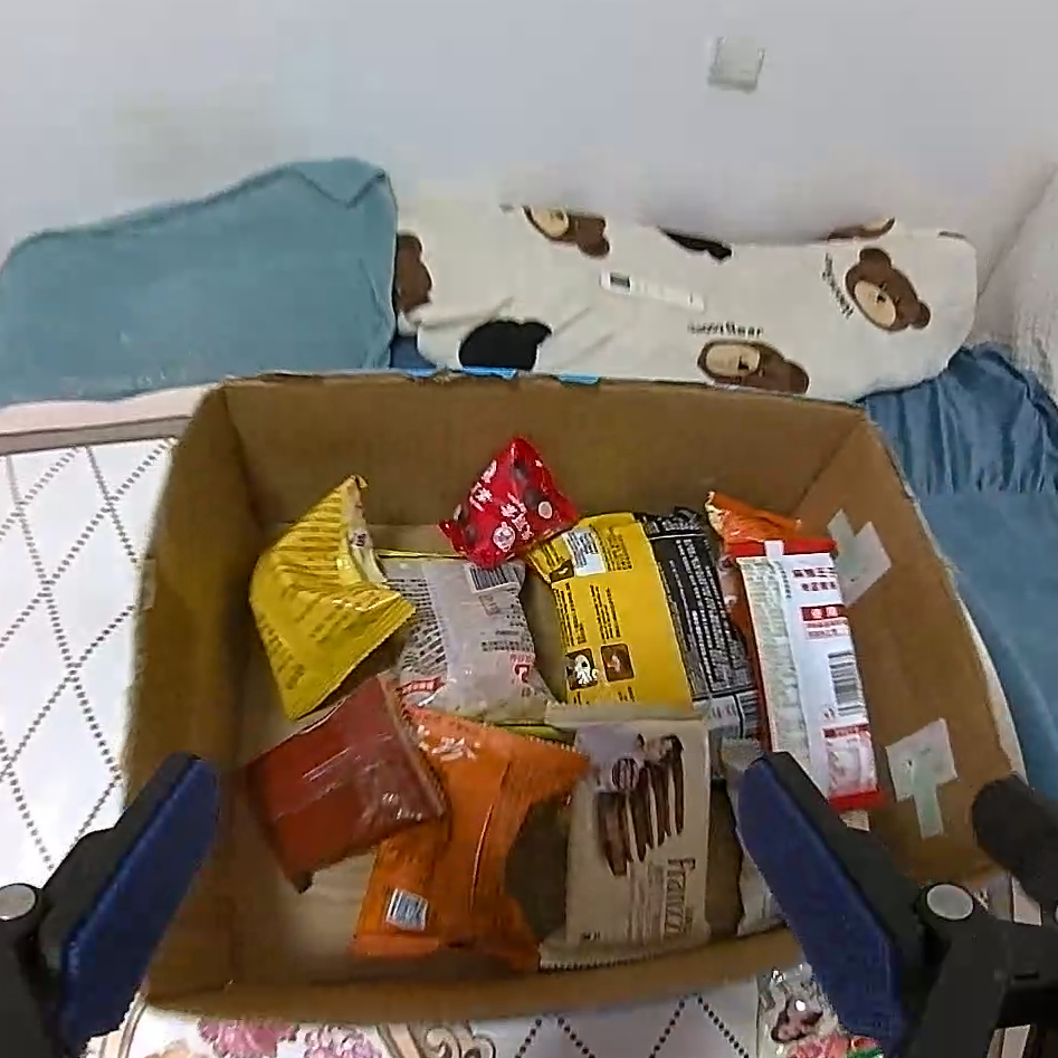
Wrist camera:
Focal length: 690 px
> How wide is the small red pack at [512, 504] where the fingers would close on it? Roughly is fine.
approximately 6 cm
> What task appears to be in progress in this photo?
A gripper appears to be picking or sorting packaged items in a box.
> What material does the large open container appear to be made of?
Brown cardboard
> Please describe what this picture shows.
The picture shows an open box holding assorted colorful snack packages, with two dark gripper fingers in the foreground and pillows against a pale wall behind it.
